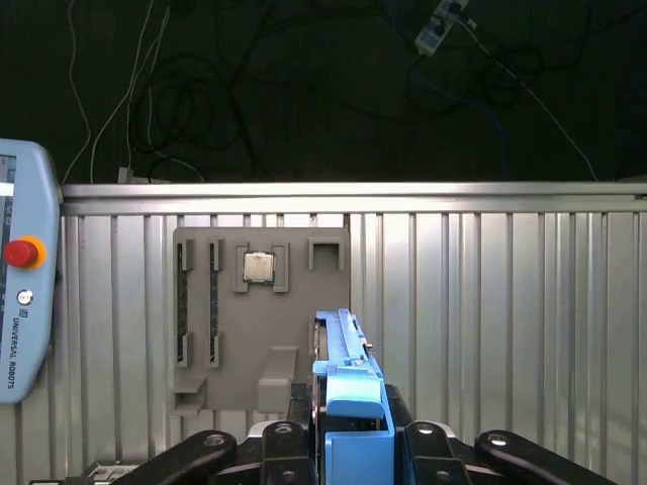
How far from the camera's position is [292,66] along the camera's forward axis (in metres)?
1.304

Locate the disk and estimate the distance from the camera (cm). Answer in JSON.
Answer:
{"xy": [347, 389], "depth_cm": 12.7}

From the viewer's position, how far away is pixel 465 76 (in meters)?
1.317

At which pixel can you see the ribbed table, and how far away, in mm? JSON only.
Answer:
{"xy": [505, 302], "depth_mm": 486}

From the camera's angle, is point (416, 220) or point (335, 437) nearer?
point (335, 437)

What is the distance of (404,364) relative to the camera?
484 mm

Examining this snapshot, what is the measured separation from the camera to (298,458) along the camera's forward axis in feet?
0.315

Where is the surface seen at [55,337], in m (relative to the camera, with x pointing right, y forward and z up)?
(-0.323, 0.475, -0.108)

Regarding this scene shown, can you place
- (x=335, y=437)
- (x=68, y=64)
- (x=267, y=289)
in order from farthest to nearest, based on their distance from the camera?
(x=68, y=64), (x=267, y=289), (x=335, y=437)

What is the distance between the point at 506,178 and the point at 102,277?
125.8 cm

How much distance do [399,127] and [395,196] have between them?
0.916m

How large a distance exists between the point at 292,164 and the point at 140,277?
0.898m

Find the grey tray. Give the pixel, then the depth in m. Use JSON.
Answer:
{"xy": [259, 333], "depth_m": 0.472}

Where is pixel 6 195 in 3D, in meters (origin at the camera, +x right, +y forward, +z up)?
(-0.352, 0.438, 0.058)

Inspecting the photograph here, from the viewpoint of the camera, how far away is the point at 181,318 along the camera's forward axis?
461 millimetres

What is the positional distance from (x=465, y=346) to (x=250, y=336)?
260 mm

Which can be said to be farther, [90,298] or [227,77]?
[227,77]

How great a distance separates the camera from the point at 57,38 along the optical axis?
1299mm

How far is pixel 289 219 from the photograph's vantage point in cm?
47.8

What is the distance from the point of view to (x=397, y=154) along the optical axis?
132.0cm
